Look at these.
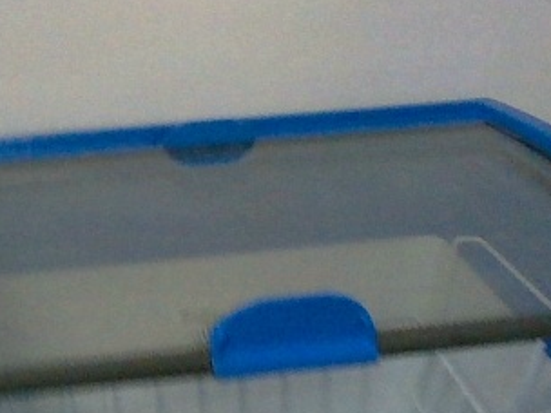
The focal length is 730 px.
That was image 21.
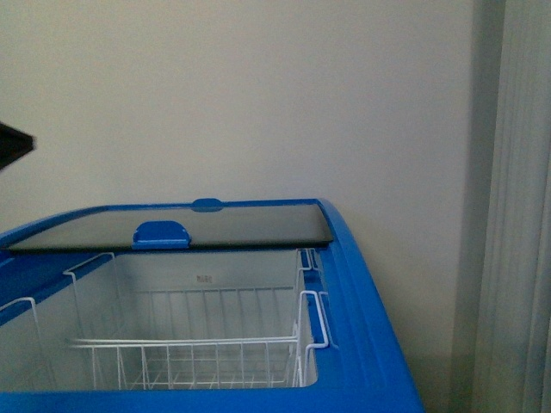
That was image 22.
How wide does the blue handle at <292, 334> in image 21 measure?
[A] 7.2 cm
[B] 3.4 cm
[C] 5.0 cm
B

